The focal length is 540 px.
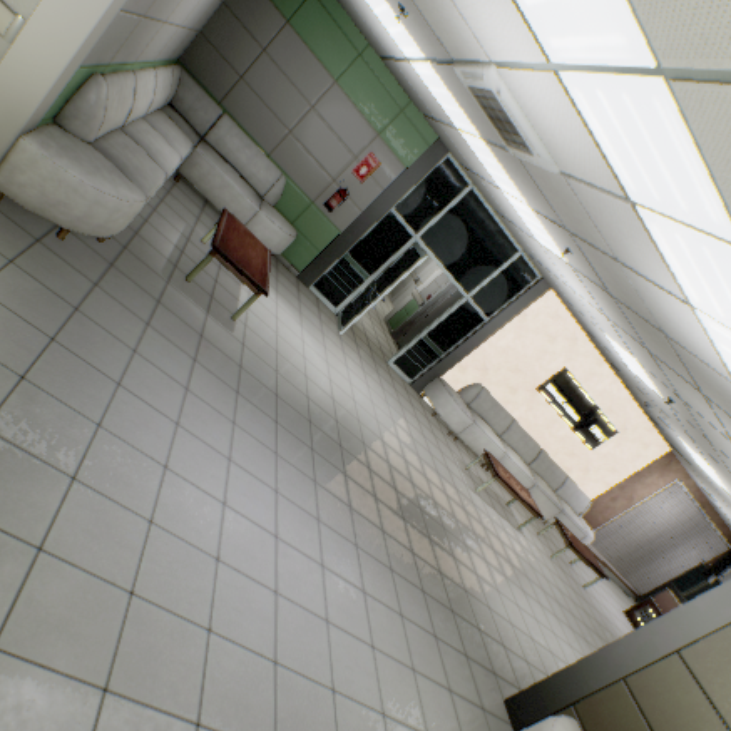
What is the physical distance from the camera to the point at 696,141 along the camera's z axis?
7.87ft

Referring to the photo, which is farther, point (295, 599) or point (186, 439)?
point (186, 439)

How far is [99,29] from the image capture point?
3647 mm

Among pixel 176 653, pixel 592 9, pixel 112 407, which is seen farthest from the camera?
pixel 112 407

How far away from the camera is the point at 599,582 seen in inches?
523

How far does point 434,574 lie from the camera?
18.7ft

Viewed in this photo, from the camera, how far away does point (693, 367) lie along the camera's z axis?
17.3ft

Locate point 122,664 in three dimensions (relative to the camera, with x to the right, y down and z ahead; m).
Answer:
(-1.11, 1.38, 2.31)

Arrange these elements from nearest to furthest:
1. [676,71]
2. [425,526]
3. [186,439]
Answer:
[676,71]
[186,439]
[425,526]

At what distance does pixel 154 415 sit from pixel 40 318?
969 mm

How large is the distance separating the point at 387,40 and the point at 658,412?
7719mm

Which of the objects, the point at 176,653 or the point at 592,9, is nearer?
the point at 592,9

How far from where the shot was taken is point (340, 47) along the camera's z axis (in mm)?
8235

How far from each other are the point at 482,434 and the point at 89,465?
29.3 feet

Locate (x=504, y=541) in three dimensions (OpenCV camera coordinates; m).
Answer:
(2.31, 2.98, 8.88)

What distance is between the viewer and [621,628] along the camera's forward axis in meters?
11.7

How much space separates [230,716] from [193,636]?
17.2 inches

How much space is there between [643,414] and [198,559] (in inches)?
468

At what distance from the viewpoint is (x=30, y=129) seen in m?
3.90

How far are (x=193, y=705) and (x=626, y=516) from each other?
13.9 m

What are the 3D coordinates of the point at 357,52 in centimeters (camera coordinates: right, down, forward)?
(-15, -458, 830)

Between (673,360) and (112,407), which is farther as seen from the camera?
(673,360)

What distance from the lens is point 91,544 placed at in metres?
2.62
